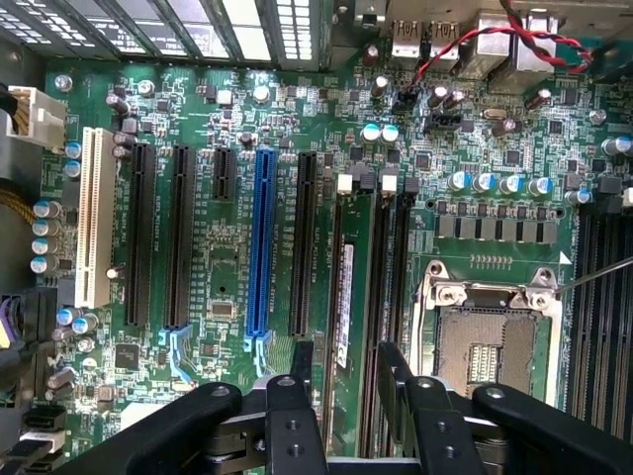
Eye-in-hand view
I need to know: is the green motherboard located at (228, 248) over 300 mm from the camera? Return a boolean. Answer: False
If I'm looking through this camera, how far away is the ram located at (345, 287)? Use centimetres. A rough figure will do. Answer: The camera is 20 cm from the ram located at (345, 287).
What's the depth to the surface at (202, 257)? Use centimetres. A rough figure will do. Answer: Looks like 20 cm.
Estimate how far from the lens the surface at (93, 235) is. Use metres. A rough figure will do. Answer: Roughly 0.18 m.
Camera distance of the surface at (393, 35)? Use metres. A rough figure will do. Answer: Close to 0.18 m.
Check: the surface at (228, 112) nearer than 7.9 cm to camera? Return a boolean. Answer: False
